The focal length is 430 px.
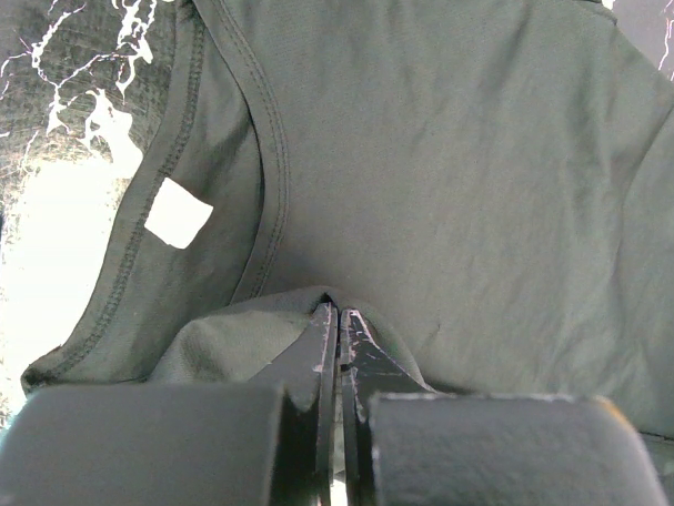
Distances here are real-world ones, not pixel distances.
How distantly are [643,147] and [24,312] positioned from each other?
1.350ft

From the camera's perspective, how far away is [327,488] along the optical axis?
0.07m

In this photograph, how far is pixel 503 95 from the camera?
0.27 m

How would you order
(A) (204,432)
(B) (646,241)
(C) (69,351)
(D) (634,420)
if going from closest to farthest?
(A) (204,432) < (C) (69,351) < (B) (646,241) < (D) (634,420)

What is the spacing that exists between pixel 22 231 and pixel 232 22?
0.14m

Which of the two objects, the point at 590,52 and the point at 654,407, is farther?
the point at 654,407

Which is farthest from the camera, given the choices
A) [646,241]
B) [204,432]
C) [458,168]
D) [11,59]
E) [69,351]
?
[646,241]

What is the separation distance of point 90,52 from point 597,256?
0.35m

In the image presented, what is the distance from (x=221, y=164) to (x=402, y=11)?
0.13 m

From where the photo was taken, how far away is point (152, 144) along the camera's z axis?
20.8cm

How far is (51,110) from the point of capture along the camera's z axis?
0.19 meters

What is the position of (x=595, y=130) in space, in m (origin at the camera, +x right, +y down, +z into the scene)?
(0.183, -0.087, 0.301)

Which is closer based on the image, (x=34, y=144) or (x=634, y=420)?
(x=34, y=144)

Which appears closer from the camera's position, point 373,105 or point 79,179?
point 79,179

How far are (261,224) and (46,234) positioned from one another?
0.10 m

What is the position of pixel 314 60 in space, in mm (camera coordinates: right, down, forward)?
(-11, -100, 226)

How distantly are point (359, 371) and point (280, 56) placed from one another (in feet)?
0.60

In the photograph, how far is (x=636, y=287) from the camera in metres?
0.35

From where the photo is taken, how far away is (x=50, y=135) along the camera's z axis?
194 mm

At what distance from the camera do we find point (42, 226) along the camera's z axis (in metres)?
0.20

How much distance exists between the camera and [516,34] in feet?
0.87

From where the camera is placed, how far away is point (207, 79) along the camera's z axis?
211mm

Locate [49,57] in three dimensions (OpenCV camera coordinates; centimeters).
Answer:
(-12.3, -8.4, 18.8)
